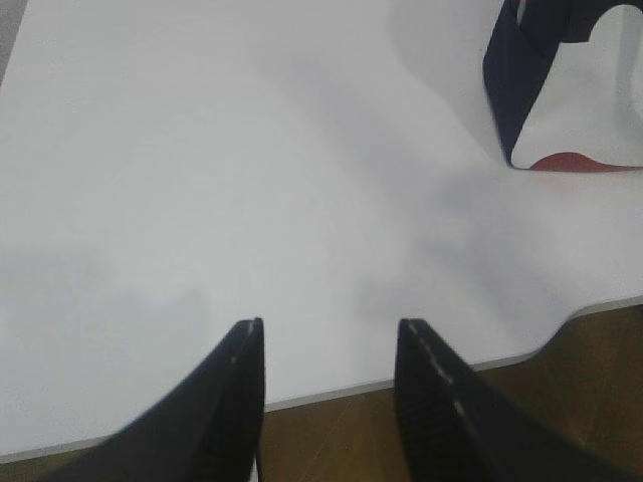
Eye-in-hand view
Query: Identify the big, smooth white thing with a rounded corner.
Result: It is a tabletop.
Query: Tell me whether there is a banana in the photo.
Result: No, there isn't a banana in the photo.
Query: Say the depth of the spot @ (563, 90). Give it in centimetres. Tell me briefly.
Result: The camera is 29.5 cm from the spot @ (563, 90).
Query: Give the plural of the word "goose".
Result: The plural of "goose" is "geese".
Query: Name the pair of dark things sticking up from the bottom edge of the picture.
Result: The gripper's fingers
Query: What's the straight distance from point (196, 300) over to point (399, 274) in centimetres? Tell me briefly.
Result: I'd say 11.8 cm.
